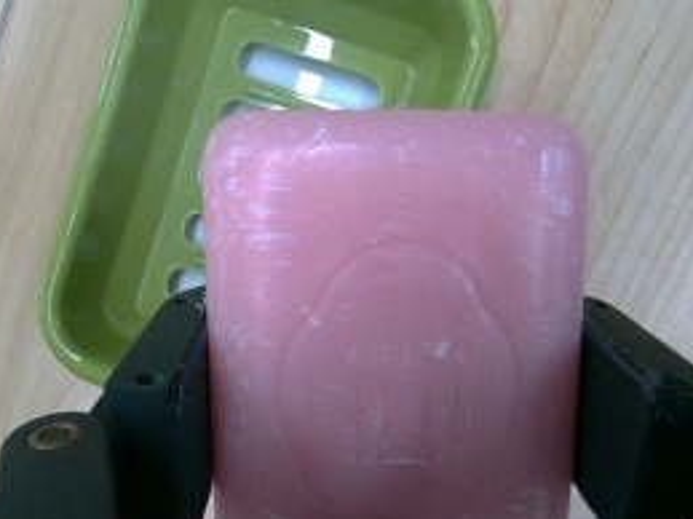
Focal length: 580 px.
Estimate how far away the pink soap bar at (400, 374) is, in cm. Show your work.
Actual span ≈ 4.6 cm
Edges: (212, 374), (576, 374)
Apparent span = 576 − 212 = 364 px
Distance from the camera = focal length × actual span / apparent span = 580 × 4.6 / 364 = 7.3 cm
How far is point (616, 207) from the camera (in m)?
0.18
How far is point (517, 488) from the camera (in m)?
0.07
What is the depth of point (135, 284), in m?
0.17
